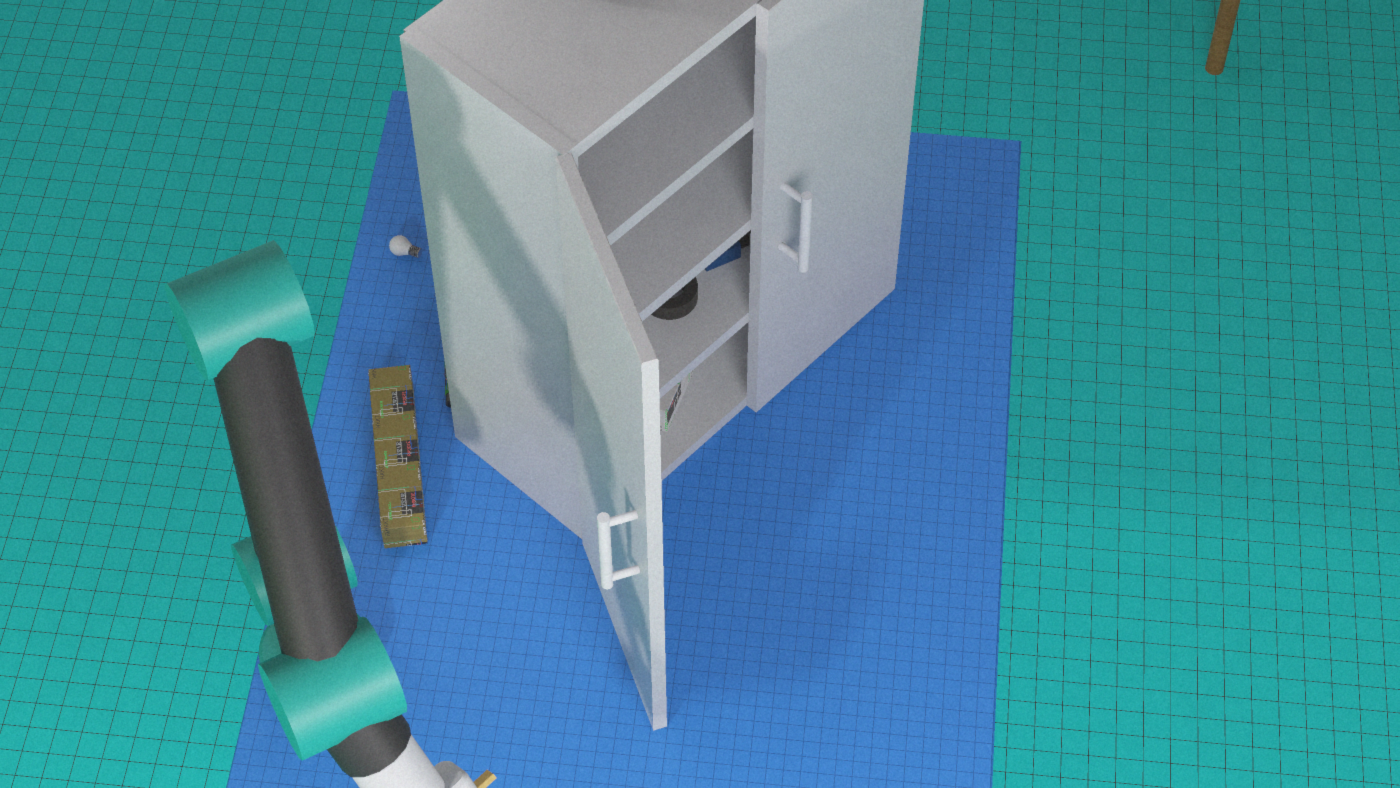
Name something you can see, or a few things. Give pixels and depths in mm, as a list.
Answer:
- bulb [404,247]: 2804 mm

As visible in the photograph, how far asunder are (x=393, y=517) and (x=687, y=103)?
548mm

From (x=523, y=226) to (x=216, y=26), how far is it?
185.8cm

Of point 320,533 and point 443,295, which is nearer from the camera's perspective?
point 320,533

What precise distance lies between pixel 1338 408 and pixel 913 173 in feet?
3.109

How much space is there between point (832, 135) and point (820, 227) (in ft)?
0.430

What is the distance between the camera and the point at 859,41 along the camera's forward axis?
2.370 meters

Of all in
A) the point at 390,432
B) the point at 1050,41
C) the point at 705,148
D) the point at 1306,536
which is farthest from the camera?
the point at 1050,41

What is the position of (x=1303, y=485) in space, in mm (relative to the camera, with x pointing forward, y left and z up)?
(3455, -820, -124)

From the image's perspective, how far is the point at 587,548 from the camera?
2.572m

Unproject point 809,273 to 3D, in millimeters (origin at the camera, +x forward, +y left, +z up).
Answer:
(2590, -112, 123)

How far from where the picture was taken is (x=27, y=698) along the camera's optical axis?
3.265 m

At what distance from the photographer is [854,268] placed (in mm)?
2671

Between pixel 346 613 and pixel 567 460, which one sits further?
pixel 567 460

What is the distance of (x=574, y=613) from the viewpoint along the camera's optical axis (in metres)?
2.553

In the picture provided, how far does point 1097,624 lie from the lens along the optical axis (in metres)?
3.329

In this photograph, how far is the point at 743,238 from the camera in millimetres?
2613

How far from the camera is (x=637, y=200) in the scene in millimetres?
2270
